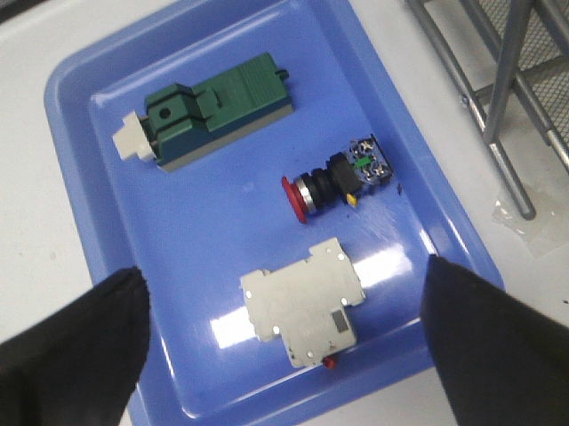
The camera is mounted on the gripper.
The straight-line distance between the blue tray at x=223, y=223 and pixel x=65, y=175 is 13.6 cm.
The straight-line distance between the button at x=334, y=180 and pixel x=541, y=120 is 13.0 cm.
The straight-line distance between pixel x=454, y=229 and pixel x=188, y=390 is 22.3 cm.
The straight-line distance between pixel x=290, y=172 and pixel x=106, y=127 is 17.5 cm.
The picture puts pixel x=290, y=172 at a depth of 35.0 cm.
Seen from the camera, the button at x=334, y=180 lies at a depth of 30.9 cm.
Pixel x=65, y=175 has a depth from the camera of 35.8 cm.
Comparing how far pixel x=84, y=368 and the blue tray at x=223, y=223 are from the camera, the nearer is pixel x=84, y=368.
